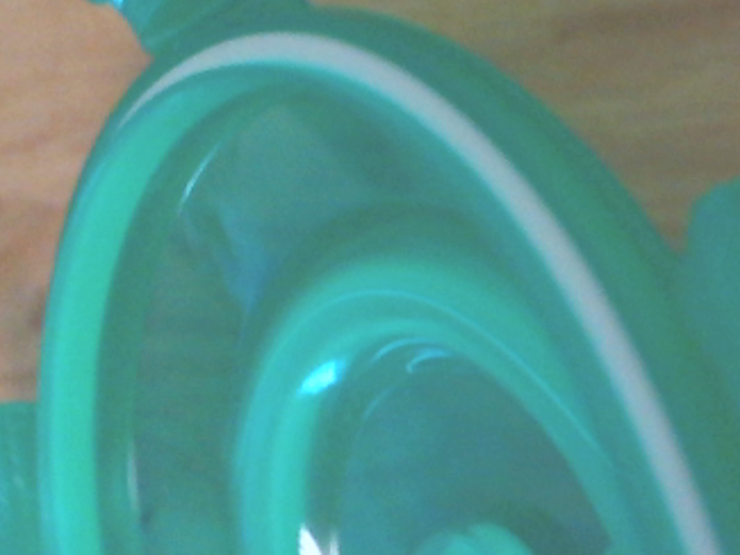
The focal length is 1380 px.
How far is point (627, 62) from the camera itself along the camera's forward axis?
0.585 ft

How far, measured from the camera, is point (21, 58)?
25.0cm

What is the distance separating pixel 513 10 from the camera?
0.613 ft

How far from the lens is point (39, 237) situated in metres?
0.258

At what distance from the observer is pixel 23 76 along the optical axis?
0.824 feet

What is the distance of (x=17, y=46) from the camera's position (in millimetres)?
250

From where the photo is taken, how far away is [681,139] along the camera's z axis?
176 mm

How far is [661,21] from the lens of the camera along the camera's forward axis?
6.83 inches

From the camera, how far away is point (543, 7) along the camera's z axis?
0.604 feet
